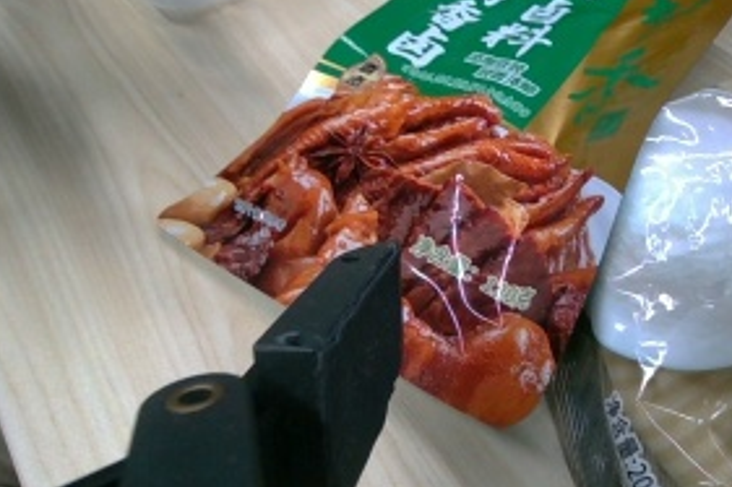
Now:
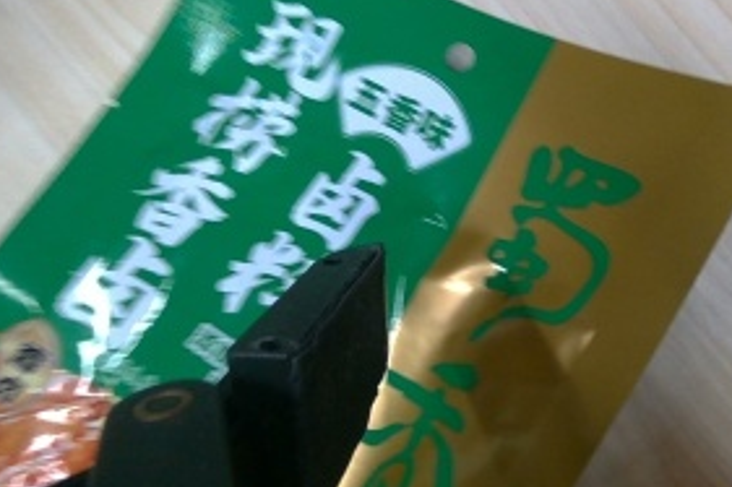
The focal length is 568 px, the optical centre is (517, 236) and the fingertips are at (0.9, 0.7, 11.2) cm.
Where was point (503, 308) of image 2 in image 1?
[654, 27]
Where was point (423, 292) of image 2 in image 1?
[604, 36]
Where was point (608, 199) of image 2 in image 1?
out of view
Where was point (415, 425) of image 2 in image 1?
[605, 87]
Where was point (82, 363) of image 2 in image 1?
[400, 70]
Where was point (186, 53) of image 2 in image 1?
out of view
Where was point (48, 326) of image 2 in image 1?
[380, 57]
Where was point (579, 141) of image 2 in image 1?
out of view
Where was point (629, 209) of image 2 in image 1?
out of view
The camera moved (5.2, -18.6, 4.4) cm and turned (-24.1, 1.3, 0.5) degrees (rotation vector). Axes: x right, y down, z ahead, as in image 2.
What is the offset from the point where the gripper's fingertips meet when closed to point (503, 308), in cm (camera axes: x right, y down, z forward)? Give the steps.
Same point in image 1: (654, 27)
Lens distortion: small
Without the rotation = (654, 27) rotated by (24.1, -1.3, -0.5) degrees = (677, -317)
Parallax in y = -317 - 308 = -625 px
Pixels from centre = -317 - 236 = -553 px
Depth = (focal length × move down - pixels from centre × move ahead) / parallax = (568 × (-18.6) - (-553) × 4.4) / (-625) = (-10564.8 - (-2433.2)) / (-625) = -8131.6 / (-625) = 13.0 cm
Right of the camera = (x - centre x) × depth / focal length = (503 - 517) × 13.0 / 568 = -0.3 cm
Down from the camera = (y - centre y) × depth / focal length = (308 - 236) × 13.0 / 568 = 1.6 cm
From the fingertips = (right, down, depth) - fingertips = (-0.3, 1.6, 13.0) - (0.9, 0.7, 11.2) = (-1.2, 0.9, 1.8) cm
Between the fingers? maybe
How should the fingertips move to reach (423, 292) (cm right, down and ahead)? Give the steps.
Same point in image 1: (604, 36)
Lens distortion: small
Without the rotation = (604, 36) rotated by (24.1, -1.3, -0.5) degrees = (611, -302)
Parallax in y = -302 - 292 = -594 px
Pixels from centre = -302 - 236 = -538 px
Depth = (focal length × move down - pixels from centre × move ahead) / parallax = (568 × (-18.6) - (-538) × 4.4) / (-594) = (-10564.8 - (-2367.2)) / (-594) = -8197.6 / (-594) = 13.8 cm
Right of the camera = (x - centre x) × depth / focal length = (423 - 517) × 13.8 / 568 = -2.3 cm
Down from the camera = (y - centre y) × depth / focal length = (292 - 236) × 13.8 / 568 = 1.4 cm
From the fingertips = (right, down, depth) - fingertips = (-2.3, 1.4, 13.8) - (0.9, 0.7, 11.2) = (-3.2, 0.7, 2.6) cm
Between the fingers? no
